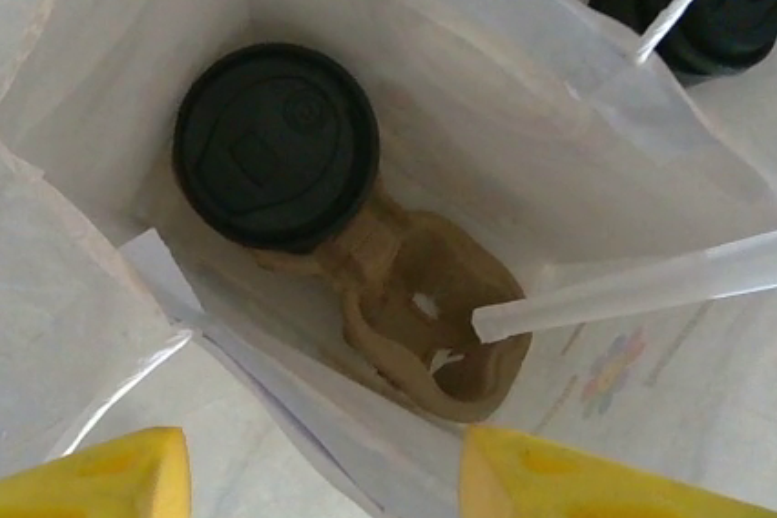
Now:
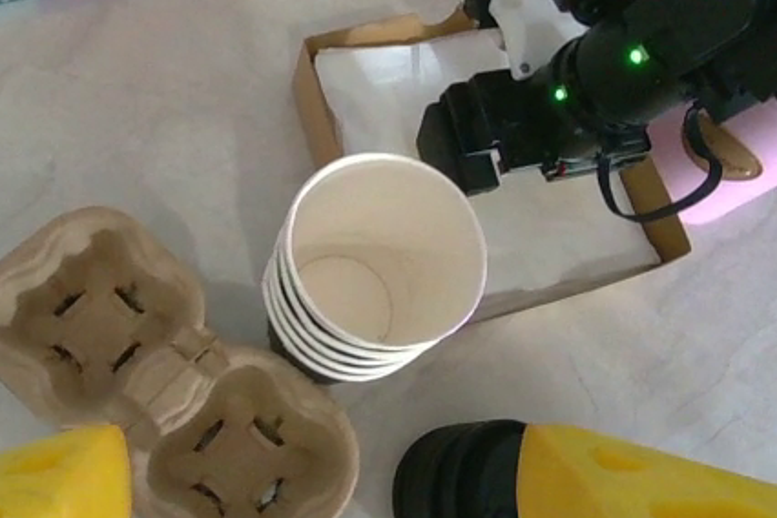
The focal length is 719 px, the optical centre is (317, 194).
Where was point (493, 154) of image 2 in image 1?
out of view
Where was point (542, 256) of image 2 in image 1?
out of view
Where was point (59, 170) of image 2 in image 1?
out of view
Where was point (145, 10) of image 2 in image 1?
out of view
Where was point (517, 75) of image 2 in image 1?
out of view
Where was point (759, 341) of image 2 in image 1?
out of view
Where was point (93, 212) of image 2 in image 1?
out of view
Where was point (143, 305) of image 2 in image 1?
out of view
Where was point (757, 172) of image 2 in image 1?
out of view
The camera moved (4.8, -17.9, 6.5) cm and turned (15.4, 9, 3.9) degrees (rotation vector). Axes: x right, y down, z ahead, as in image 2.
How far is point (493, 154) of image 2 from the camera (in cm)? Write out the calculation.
Same point in image 1: out of view, so can't triangulate
Depth by eye ≈ 41.7 cm
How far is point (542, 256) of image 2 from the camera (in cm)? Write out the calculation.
Same point in image 1: out of view, so can't triangulate
Depth by eye ≈ 47.7 cm
